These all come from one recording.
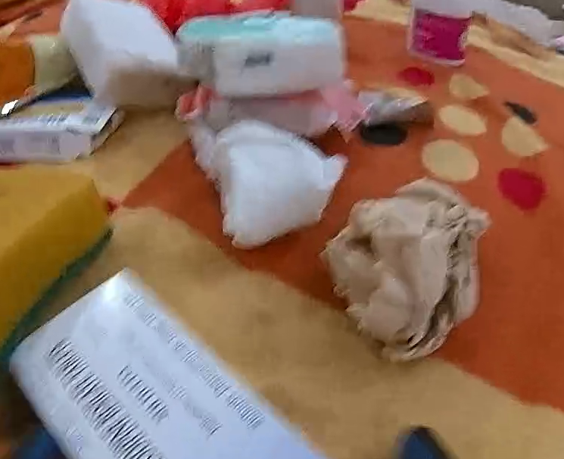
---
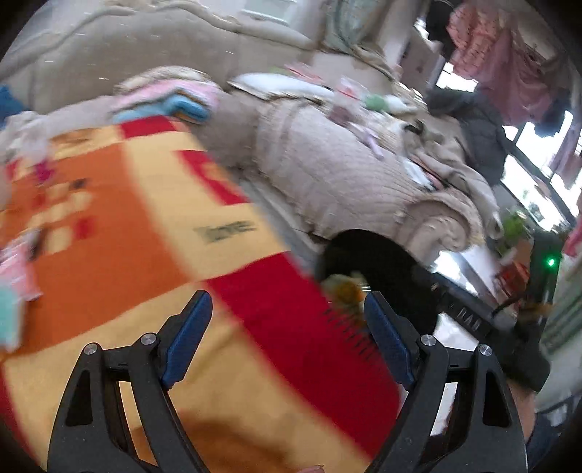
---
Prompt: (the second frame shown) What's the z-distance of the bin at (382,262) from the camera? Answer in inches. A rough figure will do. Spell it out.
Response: fourteen inches

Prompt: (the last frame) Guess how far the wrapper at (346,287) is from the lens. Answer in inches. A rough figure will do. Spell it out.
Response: fifteen inches

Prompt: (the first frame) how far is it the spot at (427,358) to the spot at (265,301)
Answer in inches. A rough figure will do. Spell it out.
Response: two inches

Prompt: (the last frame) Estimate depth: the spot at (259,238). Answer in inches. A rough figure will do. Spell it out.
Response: ten inches

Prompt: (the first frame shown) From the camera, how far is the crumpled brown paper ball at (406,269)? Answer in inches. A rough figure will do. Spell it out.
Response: five inches

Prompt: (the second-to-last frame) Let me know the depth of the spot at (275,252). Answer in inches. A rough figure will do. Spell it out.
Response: seven inches

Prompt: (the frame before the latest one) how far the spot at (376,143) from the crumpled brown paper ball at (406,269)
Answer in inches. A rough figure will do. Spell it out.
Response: five inches

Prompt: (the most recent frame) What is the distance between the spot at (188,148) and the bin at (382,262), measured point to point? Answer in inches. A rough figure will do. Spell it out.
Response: sixteen inches

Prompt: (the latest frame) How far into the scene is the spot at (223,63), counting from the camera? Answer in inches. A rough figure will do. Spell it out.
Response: forty-seven inches

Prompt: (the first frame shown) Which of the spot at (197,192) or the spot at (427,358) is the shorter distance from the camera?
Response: the spot at (427,358)

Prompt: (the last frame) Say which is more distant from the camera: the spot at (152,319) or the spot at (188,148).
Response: the spot at (188,148)

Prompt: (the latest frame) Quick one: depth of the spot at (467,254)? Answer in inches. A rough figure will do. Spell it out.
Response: fifty-eight inches

